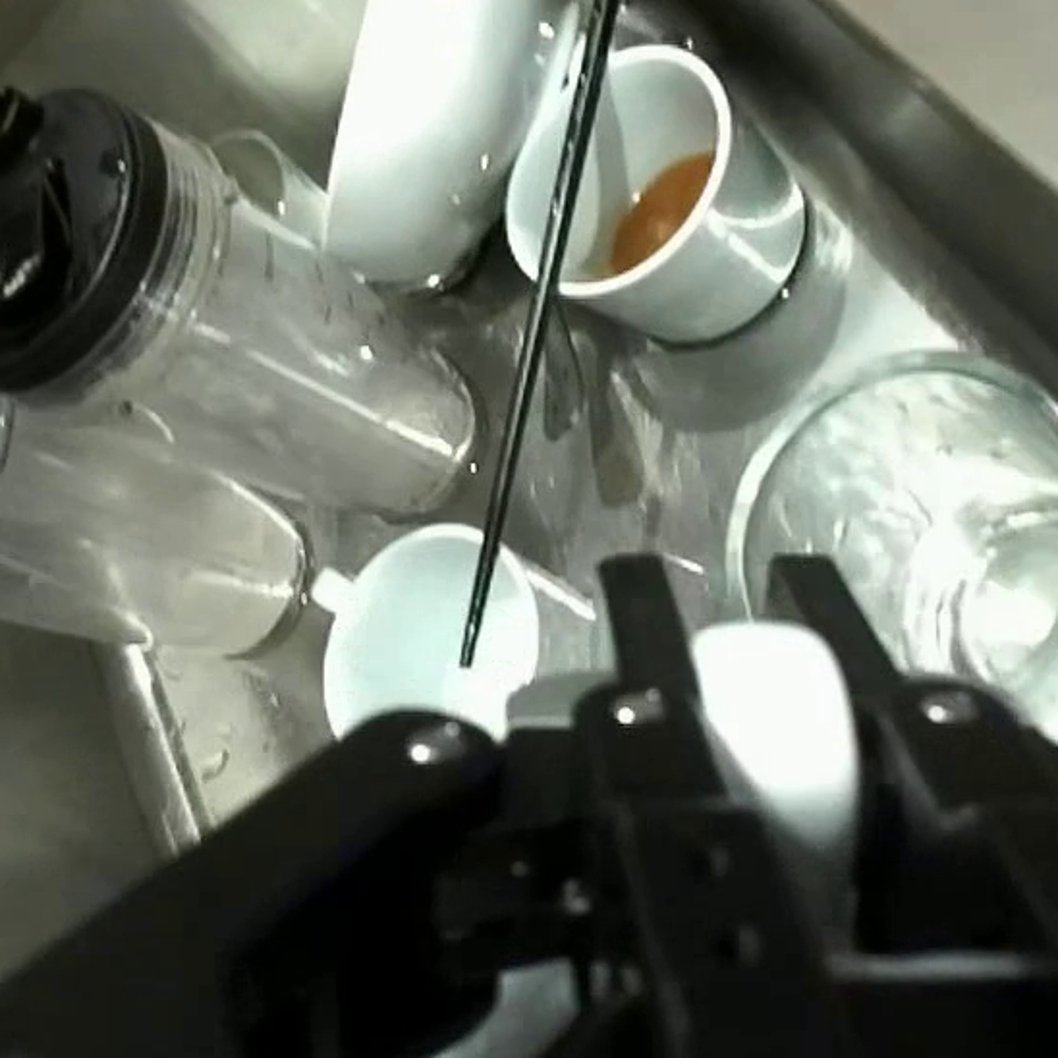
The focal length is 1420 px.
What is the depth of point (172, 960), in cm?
9.5
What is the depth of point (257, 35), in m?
0.592
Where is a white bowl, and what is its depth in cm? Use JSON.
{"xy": [466, 26], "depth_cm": 46.1}
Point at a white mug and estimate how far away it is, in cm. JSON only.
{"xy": [688, 296], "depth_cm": 46.3}
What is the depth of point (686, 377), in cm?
51.6
